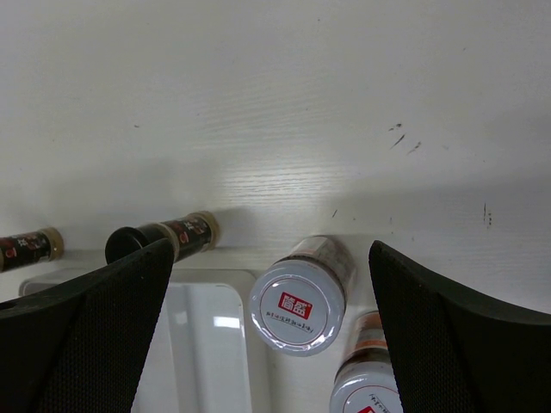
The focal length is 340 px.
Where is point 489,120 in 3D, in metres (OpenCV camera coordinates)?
(0.155, -0.063, 0.251)

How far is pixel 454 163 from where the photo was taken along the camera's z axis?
10.29 inches

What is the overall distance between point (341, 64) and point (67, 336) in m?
0.27

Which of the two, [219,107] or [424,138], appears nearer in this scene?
[424,138]

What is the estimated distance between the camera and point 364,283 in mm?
291

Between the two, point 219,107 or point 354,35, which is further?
point 219,107

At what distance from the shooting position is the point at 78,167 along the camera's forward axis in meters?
0.38

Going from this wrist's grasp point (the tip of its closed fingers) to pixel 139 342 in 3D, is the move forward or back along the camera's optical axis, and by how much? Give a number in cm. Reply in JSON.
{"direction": "back", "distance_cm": 3.3}

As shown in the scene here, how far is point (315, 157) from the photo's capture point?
294 millimetres

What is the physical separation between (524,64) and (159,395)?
0.46 meters

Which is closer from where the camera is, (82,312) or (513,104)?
(82,312)

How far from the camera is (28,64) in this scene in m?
0.38

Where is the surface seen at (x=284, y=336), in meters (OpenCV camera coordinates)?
(0.001, 0.085, 0.216)

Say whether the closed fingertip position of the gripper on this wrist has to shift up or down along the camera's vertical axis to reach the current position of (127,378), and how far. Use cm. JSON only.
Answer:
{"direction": "down", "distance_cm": 3.7}

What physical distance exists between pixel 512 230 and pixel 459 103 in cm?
10.4

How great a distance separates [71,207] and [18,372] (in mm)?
374

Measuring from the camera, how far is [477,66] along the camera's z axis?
0.25m

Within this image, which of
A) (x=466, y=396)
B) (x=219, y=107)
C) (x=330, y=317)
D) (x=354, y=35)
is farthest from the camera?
(x=219, y=107)

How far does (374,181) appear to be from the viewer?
281 millimetres

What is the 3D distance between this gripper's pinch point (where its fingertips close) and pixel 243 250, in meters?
0.18

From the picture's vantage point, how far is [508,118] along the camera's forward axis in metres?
0.25

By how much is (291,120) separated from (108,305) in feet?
0.77

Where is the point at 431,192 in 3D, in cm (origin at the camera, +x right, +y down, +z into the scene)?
(11.8, -0.9, 26.8)

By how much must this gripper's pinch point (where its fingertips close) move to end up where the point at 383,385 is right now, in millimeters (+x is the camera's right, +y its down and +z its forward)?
(66, 89, 50)

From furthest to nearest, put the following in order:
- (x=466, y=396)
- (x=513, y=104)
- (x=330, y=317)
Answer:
(x=513, y=104), (x=330, y=317), (x=466, y=396)

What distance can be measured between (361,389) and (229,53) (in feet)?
0.95

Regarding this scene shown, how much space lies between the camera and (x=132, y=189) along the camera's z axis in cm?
35.6
